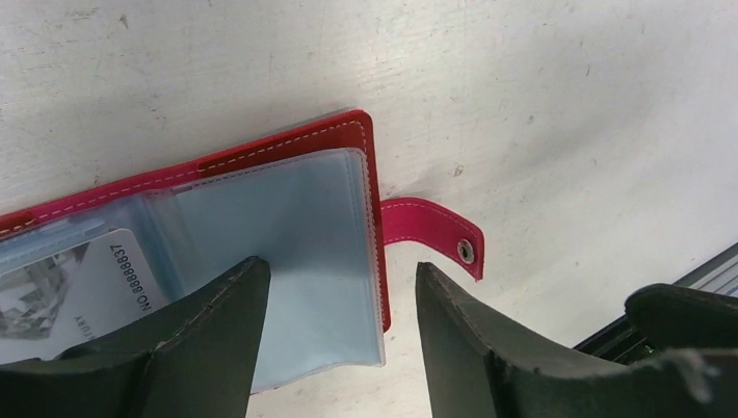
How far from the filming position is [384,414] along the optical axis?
0.829 feet

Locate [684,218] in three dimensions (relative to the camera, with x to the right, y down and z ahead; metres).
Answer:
(0.247, 0.008, 0.357)

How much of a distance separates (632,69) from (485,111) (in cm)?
10.1

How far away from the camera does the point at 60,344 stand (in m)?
0.12

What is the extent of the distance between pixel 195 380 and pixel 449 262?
15.5cm

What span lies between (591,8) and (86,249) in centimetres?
21.2

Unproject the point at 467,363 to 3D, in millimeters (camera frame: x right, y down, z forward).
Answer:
(18, 28, 81)

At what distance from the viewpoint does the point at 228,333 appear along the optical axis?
0.10 meters

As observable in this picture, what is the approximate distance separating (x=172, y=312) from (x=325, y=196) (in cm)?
6.2

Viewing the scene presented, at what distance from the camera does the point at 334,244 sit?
0.15m

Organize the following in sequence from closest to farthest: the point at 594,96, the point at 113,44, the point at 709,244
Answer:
the point at 113,44, the point at 594,96, the point at 709,244

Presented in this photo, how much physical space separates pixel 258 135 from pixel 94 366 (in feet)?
0.31

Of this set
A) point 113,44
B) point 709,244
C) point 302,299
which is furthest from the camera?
point 709,244

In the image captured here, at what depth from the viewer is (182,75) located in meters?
0.12

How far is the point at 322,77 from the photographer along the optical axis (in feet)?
0.47

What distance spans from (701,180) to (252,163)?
13.71 inches

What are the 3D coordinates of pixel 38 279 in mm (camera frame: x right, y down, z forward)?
(-84, 18, 111)

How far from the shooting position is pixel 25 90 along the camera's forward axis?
0.342 feet

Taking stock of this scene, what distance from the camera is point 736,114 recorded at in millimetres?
322

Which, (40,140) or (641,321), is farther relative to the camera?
(641,321)

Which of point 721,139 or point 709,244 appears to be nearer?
point 721,139

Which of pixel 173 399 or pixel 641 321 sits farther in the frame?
pixel 641 321

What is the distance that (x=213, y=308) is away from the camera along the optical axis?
9.7 cm
